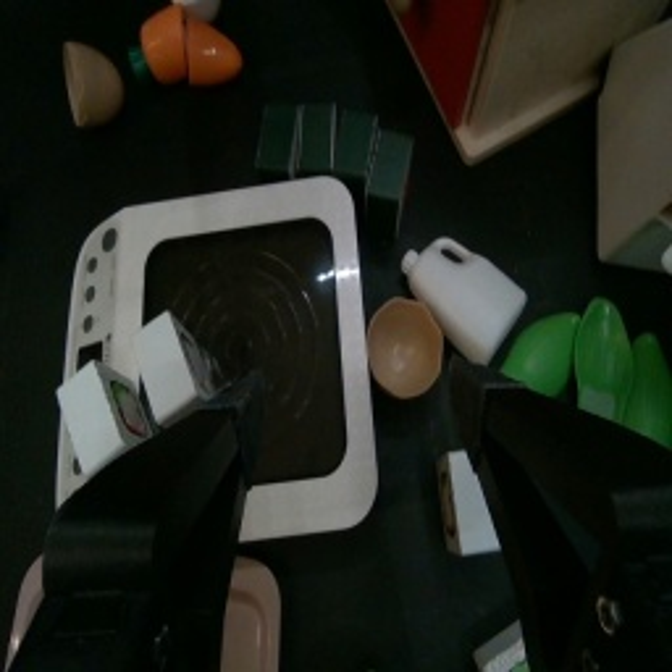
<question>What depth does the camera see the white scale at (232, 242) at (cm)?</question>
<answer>27.1 cm</answer>
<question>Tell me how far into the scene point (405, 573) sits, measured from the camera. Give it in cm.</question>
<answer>24.5 cm</answer>
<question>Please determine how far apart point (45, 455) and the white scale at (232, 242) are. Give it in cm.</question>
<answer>17.5 cm</answer>
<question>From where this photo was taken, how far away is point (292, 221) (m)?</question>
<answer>0.270 m</answer>
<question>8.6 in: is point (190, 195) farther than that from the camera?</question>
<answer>yes</answer>
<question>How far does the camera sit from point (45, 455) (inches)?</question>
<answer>11.3 in</answer>
